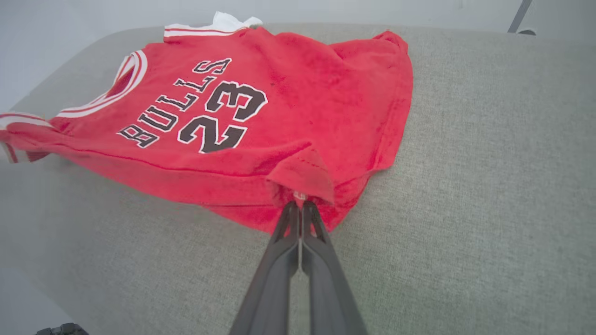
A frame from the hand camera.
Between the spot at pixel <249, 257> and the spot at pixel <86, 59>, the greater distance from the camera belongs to the spot at pixel <86, 59>.
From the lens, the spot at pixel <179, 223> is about 205 mm away.
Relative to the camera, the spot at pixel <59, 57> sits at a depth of 801 mm.
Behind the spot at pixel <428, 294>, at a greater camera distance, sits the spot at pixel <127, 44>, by 315 mm.
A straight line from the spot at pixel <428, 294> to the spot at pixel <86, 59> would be 708 mm long.
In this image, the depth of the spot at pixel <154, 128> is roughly 260 mm.
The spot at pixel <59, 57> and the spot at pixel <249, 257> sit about 1151 mm from each other.
